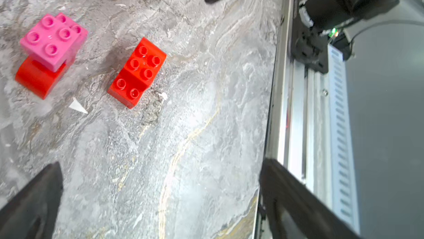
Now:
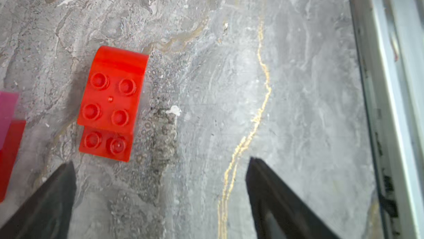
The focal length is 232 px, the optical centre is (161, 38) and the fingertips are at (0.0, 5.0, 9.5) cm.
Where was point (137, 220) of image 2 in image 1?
[122, 148]
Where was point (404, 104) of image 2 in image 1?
[284, 152]
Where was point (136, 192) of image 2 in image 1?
[127, 131]
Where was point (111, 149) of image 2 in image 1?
[130, 94]
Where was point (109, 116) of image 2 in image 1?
[142, 71]
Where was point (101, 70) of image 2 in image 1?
[146, 46]
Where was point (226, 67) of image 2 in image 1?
[199, 86]
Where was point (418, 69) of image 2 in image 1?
[296, 135]
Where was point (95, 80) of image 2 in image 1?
[141, 49]
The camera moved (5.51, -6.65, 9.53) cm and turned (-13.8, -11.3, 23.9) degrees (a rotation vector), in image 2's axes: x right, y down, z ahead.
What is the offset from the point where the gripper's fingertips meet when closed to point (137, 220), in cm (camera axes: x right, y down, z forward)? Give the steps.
Match in image 1: (122, 148)
Lens distortion: small
Corrected for the turn = (122, 148) rotated by (13.8, 11.3, -23.9) degrees = (201, 84)
Shift in y = 84 - 220 = -136 px
Pixels from centre = 84 - 38 = 46 px
Depth = (focal length * move down - pixels from centre * move ahead) / shift = (232 * (-6.65) - 46 * 9.53) / (-136) = (-1542.8 - 438.38) / (-136) = -1981.18 / (-136) = 14.6 cm
Right of the camera: about -1.5 cm
Down from the camera: about 10.7 cm
Offset = (right, down, depth) - fingertips = (-1.5, 10.7, 14.6) - (0.0, 5.0, 9.5) = (-1.5, 5.7, 5.1) cm
Between the fingers? no
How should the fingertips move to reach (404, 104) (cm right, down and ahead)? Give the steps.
Match in image 1: (284, 152)
Lens distortion: small, but non-square pixels can throw off triangulation
Estimated depth: about 17.4 cm
Right of the camera: about 18.3 cm
Down from the camera: about 4.6 cm
Offset = (right, down, depth) - fingertips = (18.3, 4.6, 17.4) - (0.0, 5.0, 9.5) = (18.3, -0.4, 7.9) cm
Between the fingers? no
